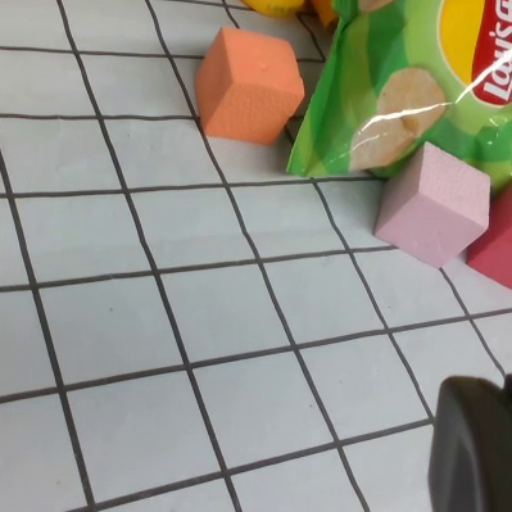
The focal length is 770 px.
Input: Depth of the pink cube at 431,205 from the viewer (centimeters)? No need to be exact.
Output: 34 centimeters.
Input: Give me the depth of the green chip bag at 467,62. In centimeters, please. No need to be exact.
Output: 35 centimeters.
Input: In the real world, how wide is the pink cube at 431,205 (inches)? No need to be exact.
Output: 2 inches.
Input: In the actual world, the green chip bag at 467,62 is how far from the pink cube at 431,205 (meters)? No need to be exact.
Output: 0.07 meters.
